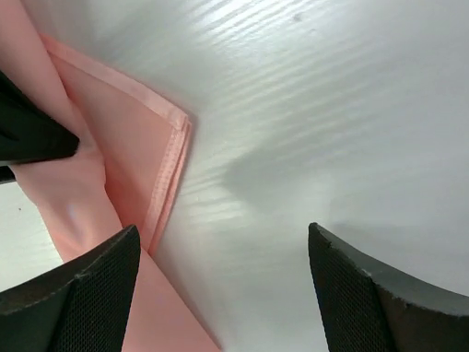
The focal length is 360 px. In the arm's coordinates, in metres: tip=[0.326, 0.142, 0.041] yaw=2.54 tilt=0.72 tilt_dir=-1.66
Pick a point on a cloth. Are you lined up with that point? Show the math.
Cloth: pixel (119, 181)
Where the gripper would land, going straight down: (248, 210)
Gap right in the picture: about -0.081 m
Gap up in the picture: about 0.006 m
Picture right, in the arm's axes = (cos(yaw), sin(yaw)) = (cos(2.54), sin(2.54)) = (-0.824, 0.566)
Picture up, in the arm's axes = (-sin(yaw), cos(yaw)) = (-0.566, -0.824)
Move = gap right * picture right + gap up * picture up = -0.081 * (-0.824, 0.566) + 0.006 * (-0.566, -0.824) = (0.063, -0.051) m
Goal = tip + move = (0.326, 0.142) + (0.063, -0.051) = (0.389, 0.091) m
Distance to move = sqrt(0.063^2 + (-0.051)^2) = 0.081 m
Lined up (within 0.02 m)? 0.081 >= 0.02, so no
